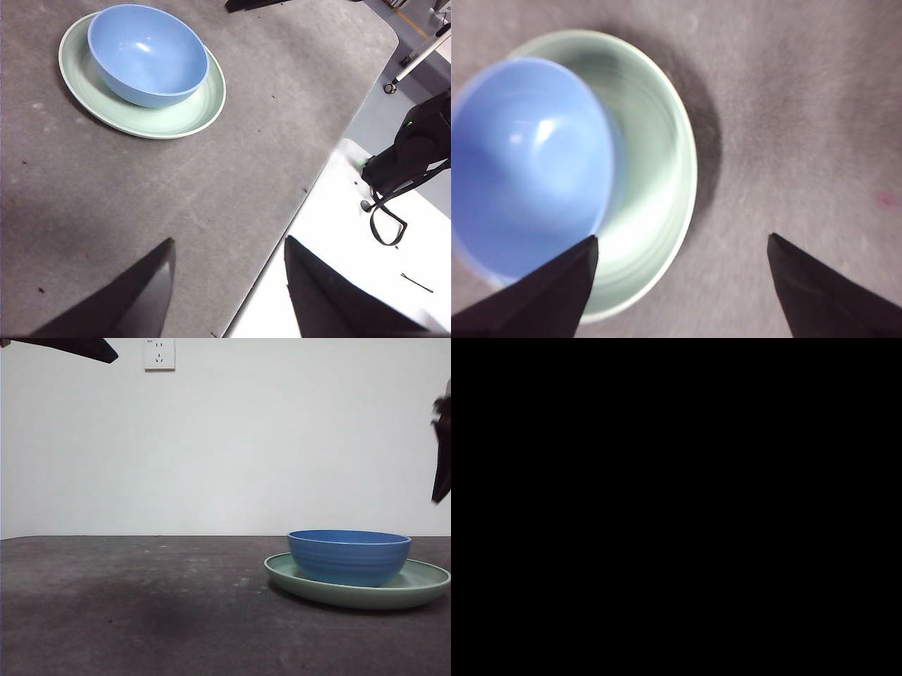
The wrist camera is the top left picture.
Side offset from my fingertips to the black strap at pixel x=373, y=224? 20.0 centimeters right
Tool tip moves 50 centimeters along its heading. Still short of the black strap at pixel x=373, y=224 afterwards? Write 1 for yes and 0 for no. 0
